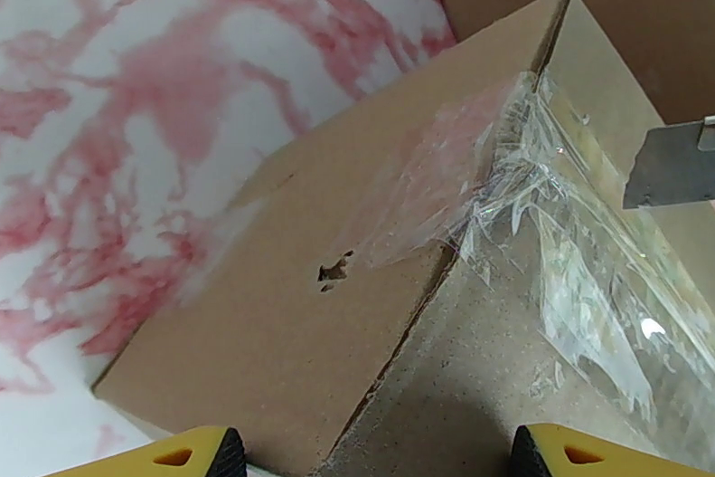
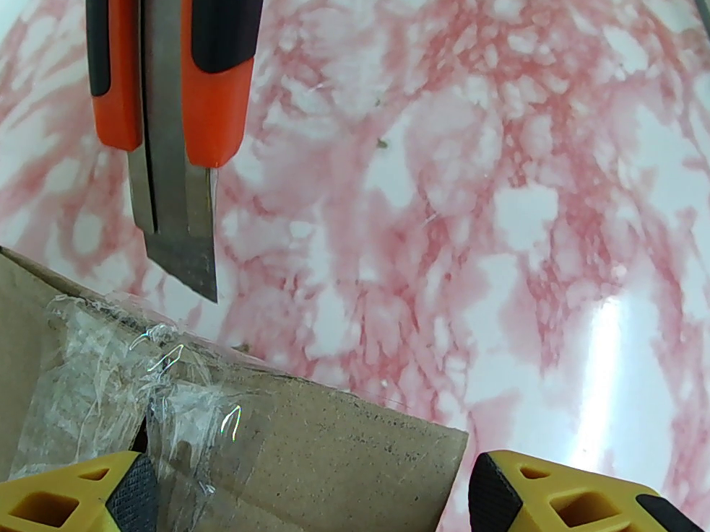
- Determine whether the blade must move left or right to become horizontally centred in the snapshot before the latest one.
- left
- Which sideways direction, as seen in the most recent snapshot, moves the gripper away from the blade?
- right
